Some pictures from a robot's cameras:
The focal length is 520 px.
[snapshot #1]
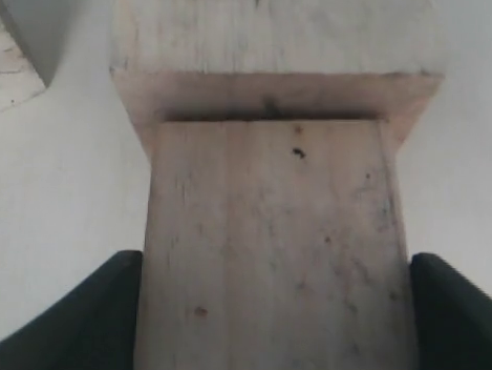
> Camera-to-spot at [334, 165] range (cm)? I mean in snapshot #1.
11.2
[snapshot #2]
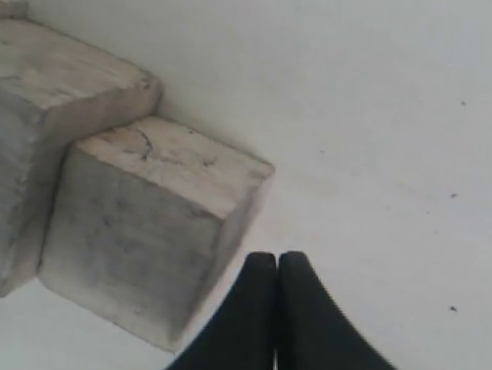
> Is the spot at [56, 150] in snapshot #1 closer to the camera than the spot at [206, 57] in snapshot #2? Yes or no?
No.
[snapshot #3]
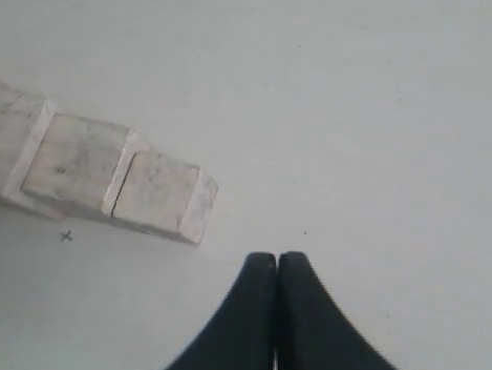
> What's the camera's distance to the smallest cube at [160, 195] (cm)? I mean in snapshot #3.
27.4
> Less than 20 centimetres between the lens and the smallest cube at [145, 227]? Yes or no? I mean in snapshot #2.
Yes.
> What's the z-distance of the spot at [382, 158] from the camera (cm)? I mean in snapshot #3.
29.8
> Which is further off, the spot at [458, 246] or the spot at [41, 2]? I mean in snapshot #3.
spot at [41, 2]
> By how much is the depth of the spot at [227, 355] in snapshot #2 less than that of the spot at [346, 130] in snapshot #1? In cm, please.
3.6
